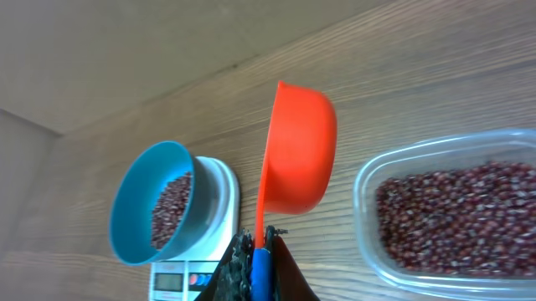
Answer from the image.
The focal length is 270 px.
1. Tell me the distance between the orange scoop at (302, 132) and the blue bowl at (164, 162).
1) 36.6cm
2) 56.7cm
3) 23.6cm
1) 36.6cm
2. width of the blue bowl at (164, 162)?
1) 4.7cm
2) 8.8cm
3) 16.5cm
3) 16.5cm
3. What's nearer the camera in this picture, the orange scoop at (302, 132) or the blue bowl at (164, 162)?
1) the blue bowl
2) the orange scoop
2) the orange scoop
